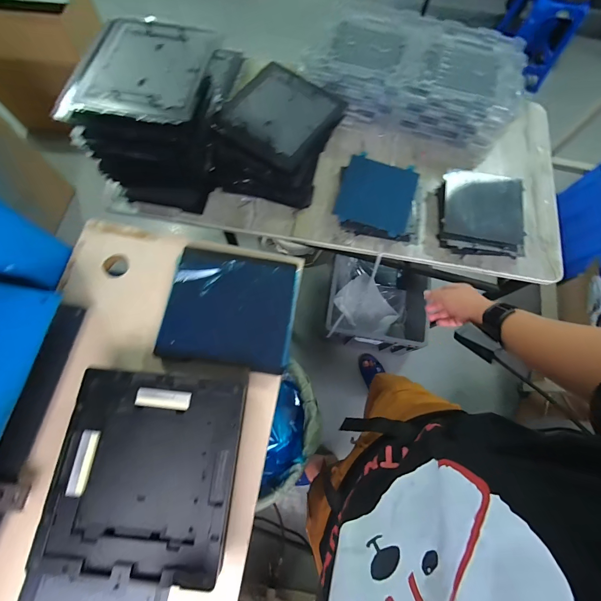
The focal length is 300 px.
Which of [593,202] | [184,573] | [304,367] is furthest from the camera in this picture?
[593,202]

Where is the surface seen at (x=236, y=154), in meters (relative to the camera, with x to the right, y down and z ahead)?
(-0.157, -0.356, 0.735)

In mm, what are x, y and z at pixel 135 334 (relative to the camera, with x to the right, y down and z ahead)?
(-356, 73, 650)

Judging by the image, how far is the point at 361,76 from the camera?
2.537ft

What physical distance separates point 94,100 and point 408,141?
77.7 centimetres

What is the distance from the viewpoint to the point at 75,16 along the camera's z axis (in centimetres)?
134.5

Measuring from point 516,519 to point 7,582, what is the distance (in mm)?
869

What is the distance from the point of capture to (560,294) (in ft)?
5.309

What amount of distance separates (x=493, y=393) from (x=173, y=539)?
5.224 ft

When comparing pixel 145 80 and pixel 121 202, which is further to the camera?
pixel 121 202

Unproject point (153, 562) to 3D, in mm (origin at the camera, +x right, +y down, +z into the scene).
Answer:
(-231, 411, 473)

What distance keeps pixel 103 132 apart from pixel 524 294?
6.149 feet

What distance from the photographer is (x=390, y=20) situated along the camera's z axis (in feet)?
2.666

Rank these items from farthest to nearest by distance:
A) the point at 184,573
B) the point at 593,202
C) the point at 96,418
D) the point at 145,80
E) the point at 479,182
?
1. the point at 593,202
2. the point at 479,182
3. the point at 145,80
4. the point at 96,418
5. the point at 184,573

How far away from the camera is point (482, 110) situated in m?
0.776

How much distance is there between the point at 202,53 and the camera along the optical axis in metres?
0.641

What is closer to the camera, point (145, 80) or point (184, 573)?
point (184, 573)

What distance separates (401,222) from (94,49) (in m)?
0.796

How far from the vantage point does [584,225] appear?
172.3 centimetres

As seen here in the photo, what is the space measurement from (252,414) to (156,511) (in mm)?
211

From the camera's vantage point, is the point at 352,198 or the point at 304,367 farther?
the point at 304,367

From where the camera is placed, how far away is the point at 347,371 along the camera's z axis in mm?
1485

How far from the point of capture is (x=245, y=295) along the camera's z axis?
0.660 meters
